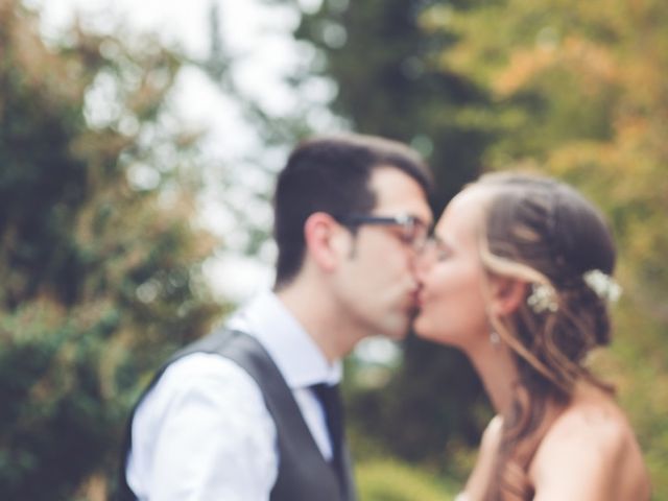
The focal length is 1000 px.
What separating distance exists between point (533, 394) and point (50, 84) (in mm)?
2202

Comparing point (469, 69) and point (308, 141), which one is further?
point (469, 69)

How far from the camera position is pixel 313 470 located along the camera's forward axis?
2.44m

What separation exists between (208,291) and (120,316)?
483mm

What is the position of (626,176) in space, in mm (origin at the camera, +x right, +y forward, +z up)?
(1655, 5656, 416)

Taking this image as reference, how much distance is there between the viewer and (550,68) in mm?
6488

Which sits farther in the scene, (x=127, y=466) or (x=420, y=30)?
(x=420, y=30)

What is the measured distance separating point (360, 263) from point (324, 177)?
1.07ft

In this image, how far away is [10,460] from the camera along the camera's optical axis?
3428mm

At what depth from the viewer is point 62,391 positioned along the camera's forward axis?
138 inches

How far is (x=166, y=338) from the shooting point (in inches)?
157

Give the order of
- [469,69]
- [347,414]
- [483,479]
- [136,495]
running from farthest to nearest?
[347,414]
[469,69]
[483,479]
[136,495]

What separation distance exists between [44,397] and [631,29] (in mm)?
3983

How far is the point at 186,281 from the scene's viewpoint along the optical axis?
3.98 metres

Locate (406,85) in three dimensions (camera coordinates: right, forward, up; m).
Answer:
(0.93, 12.78, 2.11)

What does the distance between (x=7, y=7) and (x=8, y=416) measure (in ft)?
5.09

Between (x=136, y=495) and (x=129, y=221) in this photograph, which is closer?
(x=136, y=495)

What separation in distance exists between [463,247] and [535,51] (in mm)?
3679

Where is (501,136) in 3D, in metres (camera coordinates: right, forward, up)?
(1.85, 11.02, 1.26)

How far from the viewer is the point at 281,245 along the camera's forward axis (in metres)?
3.10

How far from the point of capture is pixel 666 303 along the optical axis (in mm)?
5574

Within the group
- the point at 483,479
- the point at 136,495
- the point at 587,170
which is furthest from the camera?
the point at 587,170

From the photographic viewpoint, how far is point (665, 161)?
538 centimetres
